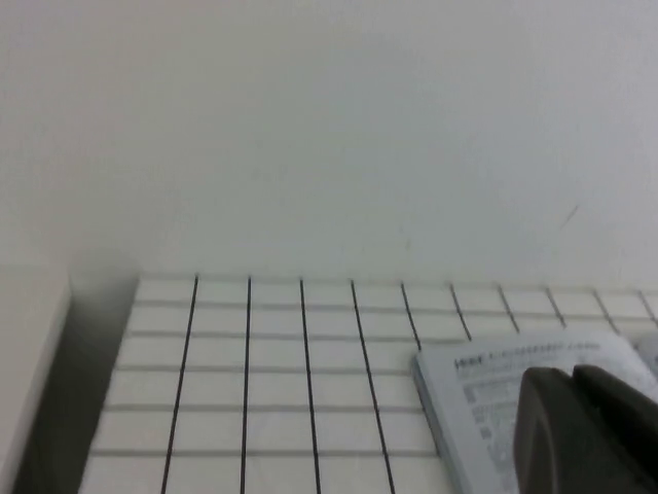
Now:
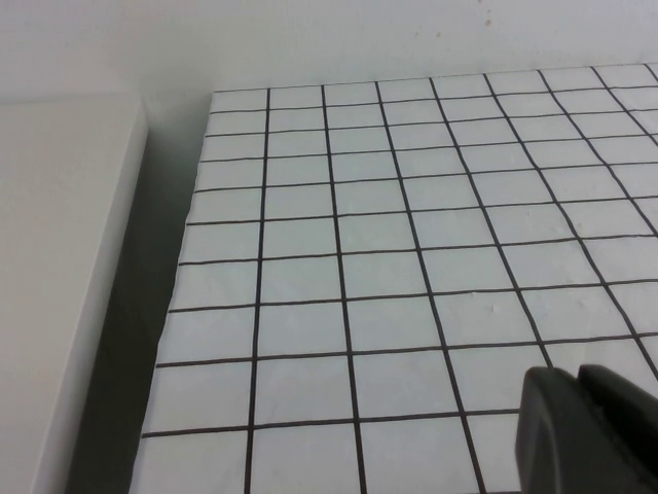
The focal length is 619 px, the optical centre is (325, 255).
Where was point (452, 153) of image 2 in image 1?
[364, 380]
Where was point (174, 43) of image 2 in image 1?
[107, 232]
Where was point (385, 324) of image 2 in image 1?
out of view
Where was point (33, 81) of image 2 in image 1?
out of view
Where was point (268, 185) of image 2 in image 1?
[184, 407]
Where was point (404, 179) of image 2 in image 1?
[316, 410]
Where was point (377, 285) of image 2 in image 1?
out of view
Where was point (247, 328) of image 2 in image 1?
out of view
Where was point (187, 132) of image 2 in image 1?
[111, 305]
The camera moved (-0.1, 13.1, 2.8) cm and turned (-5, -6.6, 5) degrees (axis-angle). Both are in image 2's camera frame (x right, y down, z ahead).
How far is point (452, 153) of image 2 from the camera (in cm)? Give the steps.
Same point in image 1: (364, 380)
Lens distortion: small
Without the rotation = (364, 380) rotated by (5, 6.6, -5) degrees = (444, 319)
Shift in y = 319 - 153 = 166 px
Pixels from centre = 319 - 255 = 64 px
Depth = (focal length * move down - pixels from centre * move ahead) / shift = (619 * 13.1 - 64 * 2.8) / 166 = (8108.9 - 179.2) / 166 = 7929.7 / 166 = 47.8 cm
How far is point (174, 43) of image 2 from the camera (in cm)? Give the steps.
Same point in image 1: (107, 232)
Lens distortion: small
Without the rotation = (107, 232) rotated by (5, 6.6, -5) degrees = (180, 195)
Shift in y = 195 - 43 = 152 px
Pixels from centre = 195 - 255 = -60 px
Depth = (focal length * move down - pixels from centre * move ahead) / shift = (619 * 13.1 - (-60) * 2.8) / 152 = (8108.9 - (-168)) / 152 = 8276.9 / 152 = 54.5 cm
